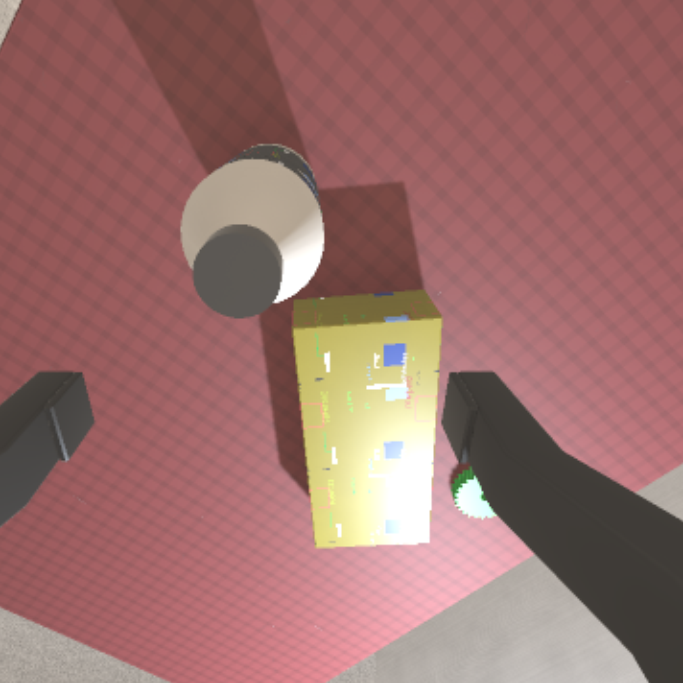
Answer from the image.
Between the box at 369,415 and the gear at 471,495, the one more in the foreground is the box.
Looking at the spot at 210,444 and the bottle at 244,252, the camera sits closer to the bottle at 244,252.
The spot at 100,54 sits two hundred fifty-three millimetres from the camera.
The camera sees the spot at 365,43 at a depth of two hundred sixty-five millimetres.
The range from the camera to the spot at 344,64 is two hundred sixty-eight millimetres.
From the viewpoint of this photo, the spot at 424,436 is three hundred thirty-five millimetres away.
